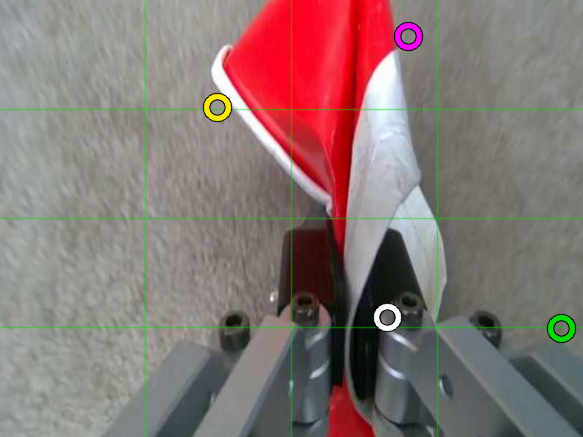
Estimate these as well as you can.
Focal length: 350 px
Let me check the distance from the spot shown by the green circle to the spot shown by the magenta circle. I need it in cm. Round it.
About 12 cm apart.
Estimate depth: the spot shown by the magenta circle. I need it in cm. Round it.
15 cm or so.
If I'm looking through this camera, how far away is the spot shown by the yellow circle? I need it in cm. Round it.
15 cm from the camera.
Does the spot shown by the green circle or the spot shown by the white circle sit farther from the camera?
I'd go with the spot shown by the green circle.
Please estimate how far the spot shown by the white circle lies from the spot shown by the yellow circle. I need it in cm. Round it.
10 cm or so.
